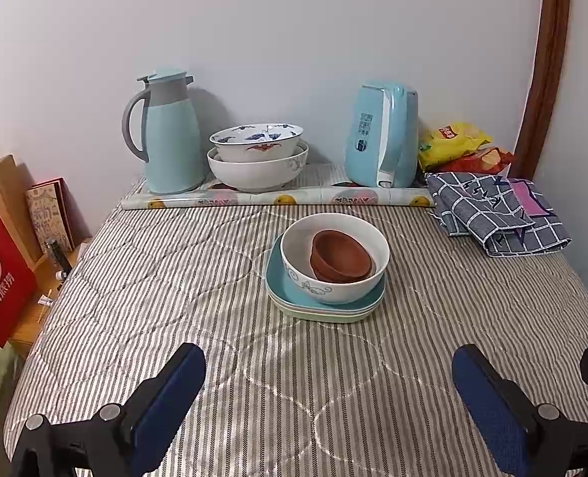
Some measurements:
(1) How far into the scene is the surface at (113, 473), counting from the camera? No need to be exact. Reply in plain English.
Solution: Measured from the camera, the surface at (113, 473) is 5 cm away.
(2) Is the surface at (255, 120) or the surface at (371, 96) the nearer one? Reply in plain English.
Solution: Between the surface at (255, 120) and the surface at (371, 96), the one more in the foreground is the surface at (371, 96).
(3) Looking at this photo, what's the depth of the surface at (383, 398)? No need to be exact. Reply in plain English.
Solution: The distance from the camera to the surface at (383, 398) is 27 cm.
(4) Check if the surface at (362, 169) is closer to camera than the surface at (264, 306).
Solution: No
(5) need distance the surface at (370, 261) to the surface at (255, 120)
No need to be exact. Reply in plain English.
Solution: The distance of the surface at (370, 261) from the surface at (255, 120) is about 45 cm.
